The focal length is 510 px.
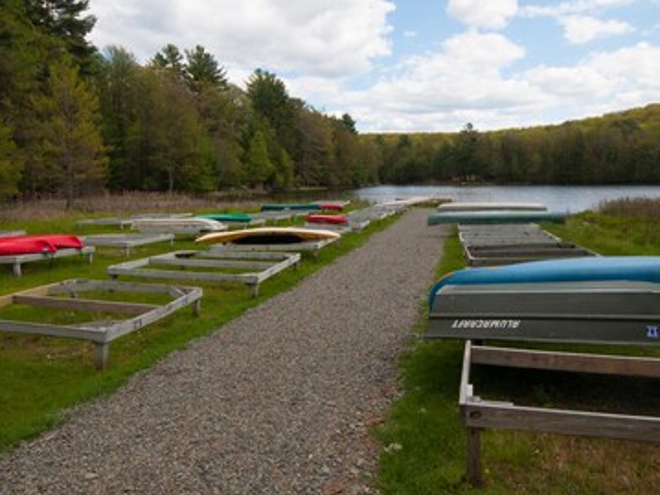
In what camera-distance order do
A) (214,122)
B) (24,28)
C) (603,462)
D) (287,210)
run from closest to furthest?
(603,462) < (287,210) < (24,28) < (214,122)

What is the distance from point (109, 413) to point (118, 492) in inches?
57.1

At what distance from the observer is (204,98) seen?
5348 cm

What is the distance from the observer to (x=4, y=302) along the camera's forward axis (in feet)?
24.4

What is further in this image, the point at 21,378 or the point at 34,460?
the point at 21,378

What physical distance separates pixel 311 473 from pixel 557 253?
918 centimetres

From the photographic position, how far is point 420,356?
638cm

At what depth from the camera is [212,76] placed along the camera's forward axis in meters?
63.0

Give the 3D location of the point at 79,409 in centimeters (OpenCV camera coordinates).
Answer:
(-240, 154, 510)

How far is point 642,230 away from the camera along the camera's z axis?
56.4 ft

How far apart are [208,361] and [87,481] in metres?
2.51

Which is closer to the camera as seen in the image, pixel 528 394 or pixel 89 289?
pixel 528 394

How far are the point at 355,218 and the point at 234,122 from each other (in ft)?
134

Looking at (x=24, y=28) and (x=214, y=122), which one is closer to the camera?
(x=24, y=28)

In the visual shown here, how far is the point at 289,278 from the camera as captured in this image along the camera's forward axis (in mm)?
11149

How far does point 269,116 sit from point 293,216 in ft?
178

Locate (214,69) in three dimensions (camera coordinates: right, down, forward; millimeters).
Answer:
(-14511, -22602, 63313)

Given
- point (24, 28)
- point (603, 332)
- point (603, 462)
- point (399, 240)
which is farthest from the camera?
point (24, 28)

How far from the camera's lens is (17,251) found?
11.3 metres

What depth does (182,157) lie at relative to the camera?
44.1 meters

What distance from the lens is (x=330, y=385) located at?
18.3 feet

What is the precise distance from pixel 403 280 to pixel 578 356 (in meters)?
6.34

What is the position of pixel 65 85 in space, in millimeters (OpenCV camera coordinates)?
(-13791, -8516, 26478)
